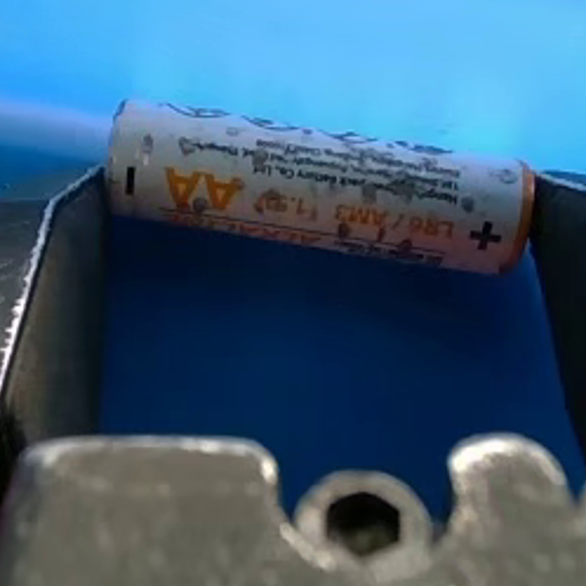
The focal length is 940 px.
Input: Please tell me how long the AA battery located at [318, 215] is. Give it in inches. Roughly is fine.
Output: 2
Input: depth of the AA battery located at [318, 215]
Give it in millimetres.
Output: 100
